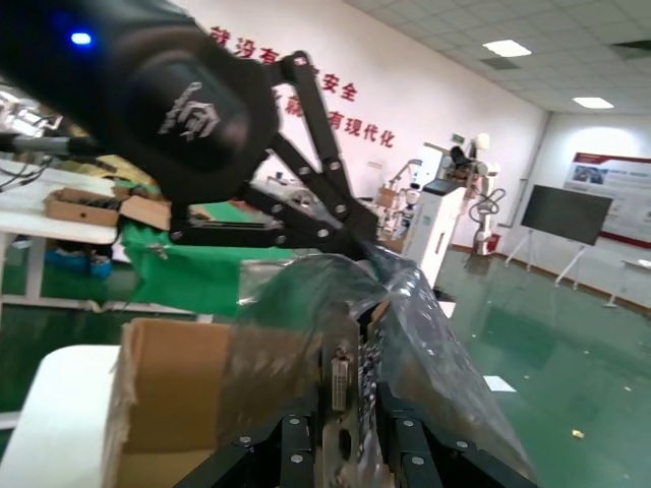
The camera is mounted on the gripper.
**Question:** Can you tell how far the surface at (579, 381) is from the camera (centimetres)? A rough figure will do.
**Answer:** 298 cm

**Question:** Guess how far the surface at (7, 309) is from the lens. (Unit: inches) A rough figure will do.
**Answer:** 78 in

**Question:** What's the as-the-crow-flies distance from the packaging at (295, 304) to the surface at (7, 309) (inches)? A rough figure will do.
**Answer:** 95 in

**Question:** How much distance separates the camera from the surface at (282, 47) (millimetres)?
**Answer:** 5780 mm

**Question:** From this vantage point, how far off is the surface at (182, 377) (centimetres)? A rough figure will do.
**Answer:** 46 cm

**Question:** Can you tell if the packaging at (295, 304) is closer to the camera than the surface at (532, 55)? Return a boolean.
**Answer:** True

